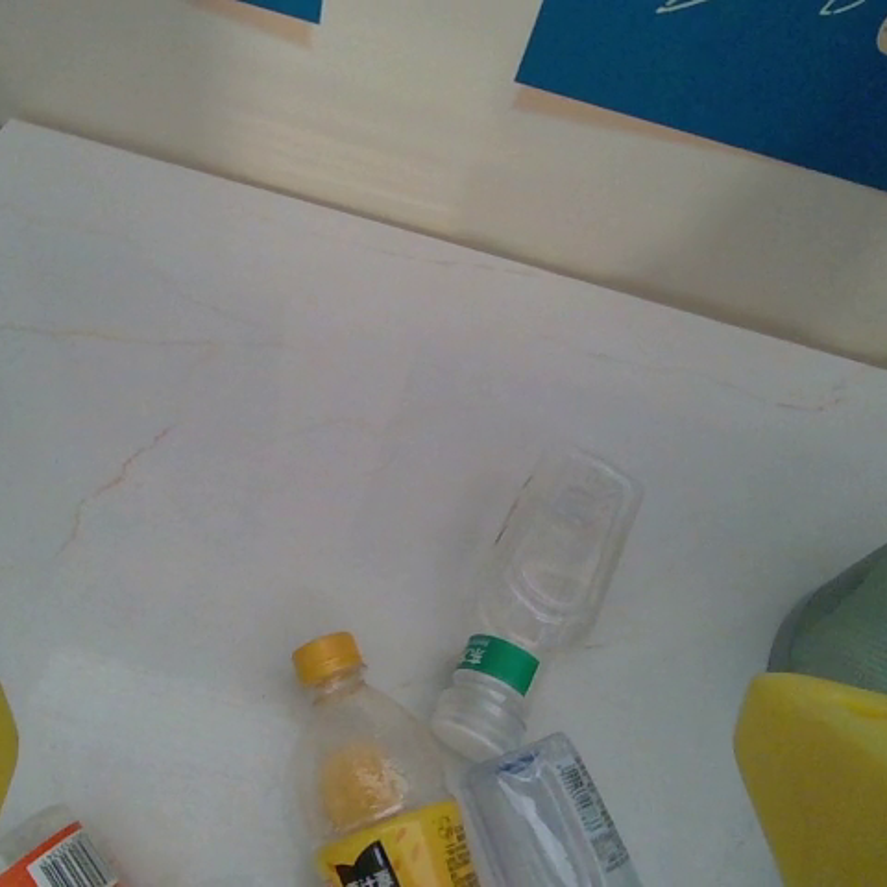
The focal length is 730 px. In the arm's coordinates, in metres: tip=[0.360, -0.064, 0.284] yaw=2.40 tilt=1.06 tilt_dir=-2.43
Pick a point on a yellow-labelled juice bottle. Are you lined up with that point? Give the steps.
Yellow-labelled juice bottle: at (381, 812)
Going straight down, the gripper lands at: (252, 866)
Offset right in the image ≈ 0.046 m
Offset up in the image ≈ 0.016 m
Image right, in the arm's axes = (cos(yaw), sin(yaw)) = (cos(2.40), sin(2.40)) = (-0.737, 0.675)
Image up, in the arm's axes = (-sin(yaw), cos(yaw)) = (-0.675, -0.737)
Move = offset right × image right + offset up × image up = 0.046 × (-0.737, 0.675) + 0.016 × (-0.675, -0.737) = (-0.045, 0.019) m
Target = tip + move = (0.360, -0.064) + (-0.045, 0.019) = (0.315, -0.045) m
Distance to move = √((-0.045)² + 0.019²) = 0.049 m
Lined up (within 0.02 m)? 0.049 ≥ 0.02, so no
